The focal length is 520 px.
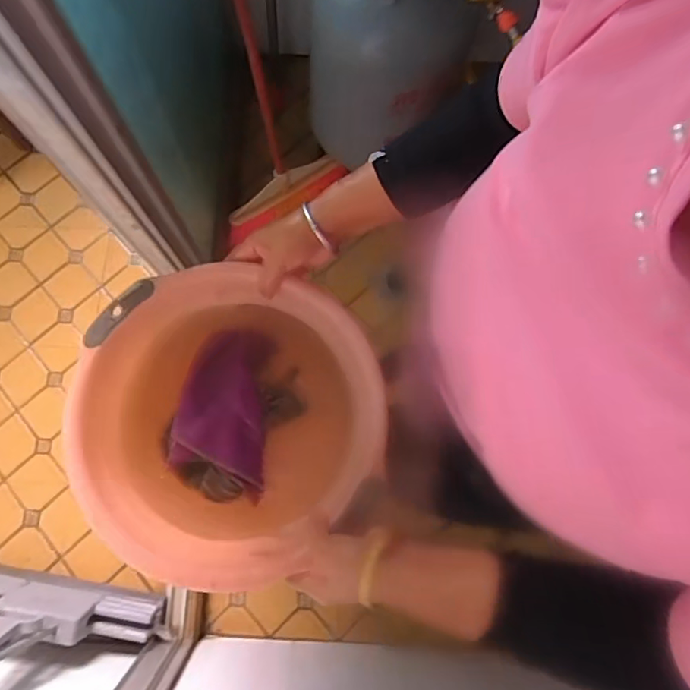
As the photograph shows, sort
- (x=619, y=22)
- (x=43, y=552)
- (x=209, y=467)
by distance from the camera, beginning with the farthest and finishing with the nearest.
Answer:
(x=43, y=552)
(x=209, y=467)
(x=619, y=22)

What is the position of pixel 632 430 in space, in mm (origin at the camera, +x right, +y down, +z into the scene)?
(124, 36, 239)

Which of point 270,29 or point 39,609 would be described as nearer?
point 39,609

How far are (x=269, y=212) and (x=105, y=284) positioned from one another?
0.440 metres

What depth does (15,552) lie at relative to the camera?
114.2 centimetres

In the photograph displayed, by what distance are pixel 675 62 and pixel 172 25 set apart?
1146mm

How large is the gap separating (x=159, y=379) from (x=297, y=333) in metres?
0.156

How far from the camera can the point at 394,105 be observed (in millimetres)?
995

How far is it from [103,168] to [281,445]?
14.04 inches

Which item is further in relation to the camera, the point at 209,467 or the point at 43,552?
the point at 43,552

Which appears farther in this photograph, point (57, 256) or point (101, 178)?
point (57, 256)

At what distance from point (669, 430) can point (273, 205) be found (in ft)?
3.770

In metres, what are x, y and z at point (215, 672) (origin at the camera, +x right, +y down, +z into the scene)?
(-0.235, 0.583, 0.979)

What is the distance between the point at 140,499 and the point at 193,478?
5.4cm

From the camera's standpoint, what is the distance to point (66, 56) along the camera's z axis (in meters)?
0.400

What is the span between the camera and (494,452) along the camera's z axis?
1.131ft

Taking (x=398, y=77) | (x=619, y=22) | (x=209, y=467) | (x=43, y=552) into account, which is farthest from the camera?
(x=43, y=552)

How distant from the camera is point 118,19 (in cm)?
53.8

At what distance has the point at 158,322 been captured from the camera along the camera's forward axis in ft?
1.766

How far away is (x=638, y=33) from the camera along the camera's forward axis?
203 mm

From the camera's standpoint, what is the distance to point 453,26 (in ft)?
2.818

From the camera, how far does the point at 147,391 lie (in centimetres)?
54.2

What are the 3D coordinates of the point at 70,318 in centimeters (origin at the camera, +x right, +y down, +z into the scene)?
(-67.4, -6.6, 123.2)
